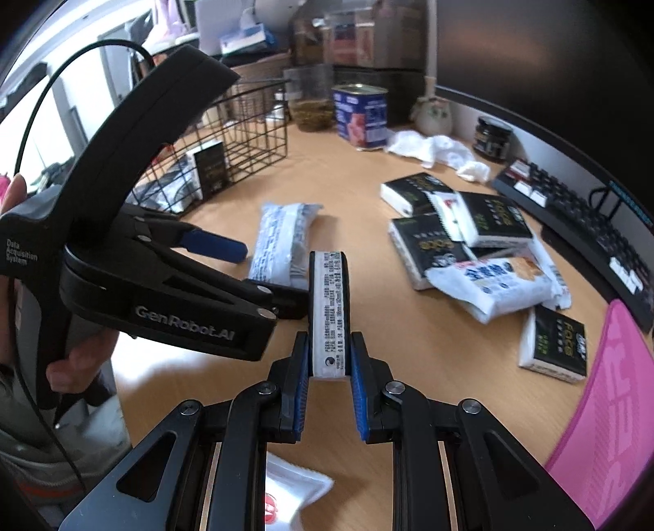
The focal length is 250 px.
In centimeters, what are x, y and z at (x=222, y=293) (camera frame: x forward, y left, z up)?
(8.5, 3.7, -0.7)

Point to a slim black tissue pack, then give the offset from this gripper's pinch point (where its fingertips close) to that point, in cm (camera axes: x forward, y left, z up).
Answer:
(329, 315), offset (-1.5, 0.0, 1.8)

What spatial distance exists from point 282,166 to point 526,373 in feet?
1.15

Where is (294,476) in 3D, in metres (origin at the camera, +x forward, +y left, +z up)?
(0.099, 0.016, -0.104)

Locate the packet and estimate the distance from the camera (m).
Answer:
[282,241], 0.183 m

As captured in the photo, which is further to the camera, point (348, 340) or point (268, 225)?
point (268, 225)

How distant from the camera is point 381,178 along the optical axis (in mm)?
277

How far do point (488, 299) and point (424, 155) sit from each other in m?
0.24

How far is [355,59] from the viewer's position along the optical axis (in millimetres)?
299

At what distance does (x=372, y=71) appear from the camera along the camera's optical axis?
0.966 feet

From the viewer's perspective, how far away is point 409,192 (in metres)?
0.22

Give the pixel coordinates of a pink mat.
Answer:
(613, 409)

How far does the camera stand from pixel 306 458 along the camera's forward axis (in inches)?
4.45

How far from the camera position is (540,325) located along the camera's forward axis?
0.415 ft

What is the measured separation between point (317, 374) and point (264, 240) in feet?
0.39

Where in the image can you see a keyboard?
(593,229)

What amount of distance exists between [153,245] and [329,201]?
19.2 cm

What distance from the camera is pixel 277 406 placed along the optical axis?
73 mm

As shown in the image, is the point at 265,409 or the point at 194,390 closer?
the point at 265,409

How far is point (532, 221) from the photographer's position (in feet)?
0.72

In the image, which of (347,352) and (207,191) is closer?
(347,352)
